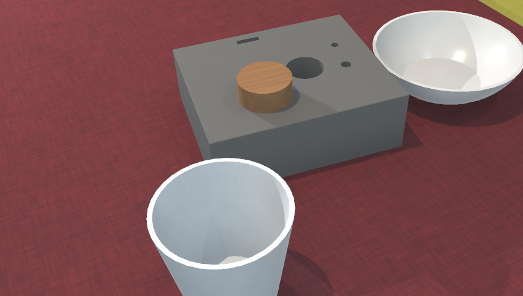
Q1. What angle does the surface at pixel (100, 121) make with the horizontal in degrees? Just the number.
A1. 0

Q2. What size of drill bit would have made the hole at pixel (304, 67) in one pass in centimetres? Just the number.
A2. 3.1

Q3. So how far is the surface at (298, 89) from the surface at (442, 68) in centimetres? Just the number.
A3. 17.0

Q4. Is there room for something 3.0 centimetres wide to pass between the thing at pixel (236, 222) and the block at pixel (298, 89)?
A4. yes

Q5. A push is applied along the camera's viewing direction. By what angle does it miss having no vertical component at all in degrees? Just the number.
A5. 42

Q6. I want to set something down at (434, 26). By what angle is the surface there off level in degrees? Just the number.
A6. 59

